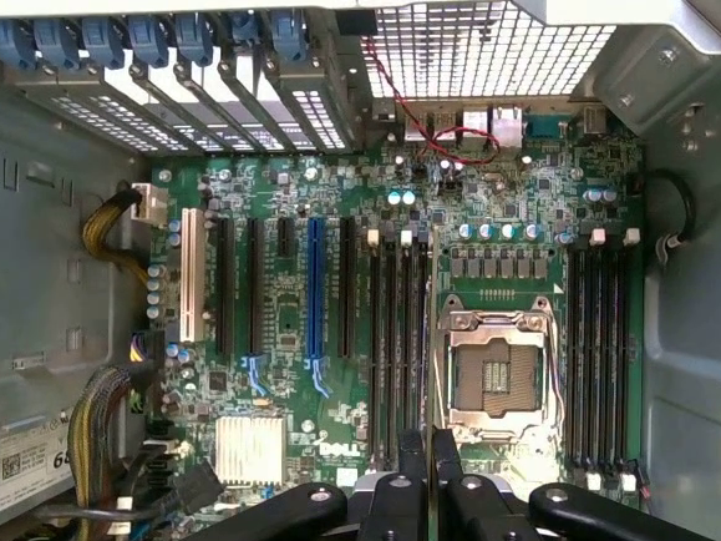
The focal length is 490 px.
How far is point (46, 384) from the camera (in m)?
0.25
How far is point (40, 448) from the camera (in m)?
0.25
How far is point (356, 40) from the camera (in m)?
0.22
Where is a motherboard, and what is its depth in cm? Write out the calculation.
Location: (344, 302)
Endpoints: (158, 330), (640, 304)
Span in the image = √((640 - 158)² + (330 - 304)²) = 483 px
True span ≈ 31.3 cm
Distance from the camera = focal length · true span / span in the image = 490 · 31.3 / 483 = 31.8 cm
